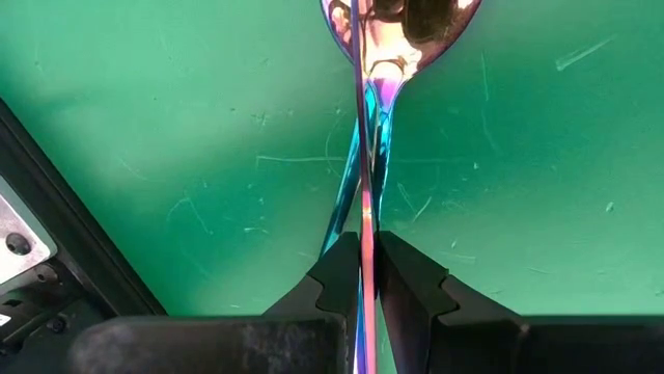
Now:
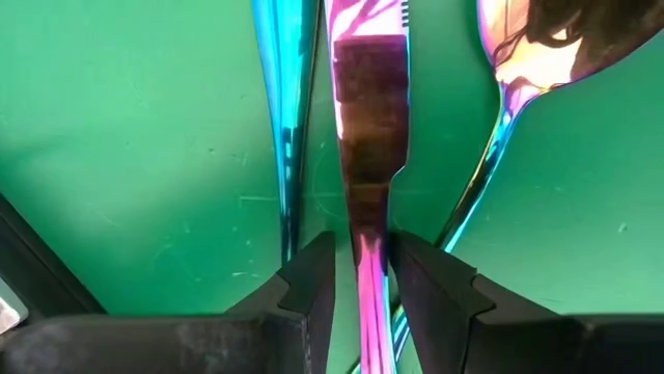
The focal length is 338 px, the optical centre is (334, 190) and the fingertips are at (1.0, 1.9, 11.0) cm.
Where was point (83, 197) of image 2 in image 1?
[110, 148]
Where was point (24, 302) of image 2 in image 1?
[52, 238]
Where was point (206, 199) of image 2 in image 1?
[226, 157]
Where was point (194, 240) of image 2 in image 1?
[211, 195]
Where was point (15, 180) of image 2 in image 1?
[47, 125]
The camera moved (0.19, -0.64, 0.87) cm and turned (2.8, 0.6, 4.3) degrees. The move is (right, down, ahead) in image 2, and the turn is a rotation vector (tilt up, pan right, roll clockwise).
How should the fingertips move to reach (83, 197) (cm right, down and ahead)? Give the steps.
Same point in image 1: (110, 148)
Lens distortion: small
Corrected for the turn = (110, 148) rotated by (-2.8, -0.6, -4.3) degrees = (104, 181)
Disparity in x = 104 - 83 = 21 px
Pixels from centre = 104 - 334 = -230 px
Depth = (focal length * move right - pixels from centre * move ahead) / disparity = (338 * 0.19 - (-230) * 0.87) / 21 = (64.22 - (-200.1)) / 21 = 264.32 / 21 = 12.6 cm
Right of the camera = (x - centre x) * depth / focal length = (83 - 334) * 12.6 / 338 = -9.4 cm
Down from the camera = (y - centre y) * depth / focal length = (197 - 190) * 12.6 / 338 = 0.3 cm
From the fingertips = (right, down, depth) - fingertips = (-9.4, 0.3, 12.6) - (1.0, 1.9, 11.0) = (-10.4, -1.6, 1.6) cm
Would the fingertips close on that exact spot? no
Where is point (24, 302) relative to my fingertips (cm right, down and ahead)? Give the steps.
Same point in image 1: (52, 238)
Lens distortion: small
Corrected for the turn = (52, 238) rotated by (-2.8, -0.6, -4.3) degrees = (48, 277)
Disparity in y = 277 - 302 = -25 px
Pixels from centre = 277 - 190 = 87 px
Depth = (focal length * move down - pixels from centre * move ahead) / disparity = (338 * (-0.64) - 87 * 0.87) / (-25) = (-216.32 - 75.69) / (-25) = -292.01 / (-25) = 11.7 cm
Right of the camera: about -10.9 cm
Down from the camera: about 3.9 cm
From the fingertips = (right, down, depth) - fingertips = (-10.9, 3.9, 11.7) - (1.0, 1.9, 11.0) = (-11.9, 2.0, 0.7) cm
Would the fingertips close on that exact spot? no
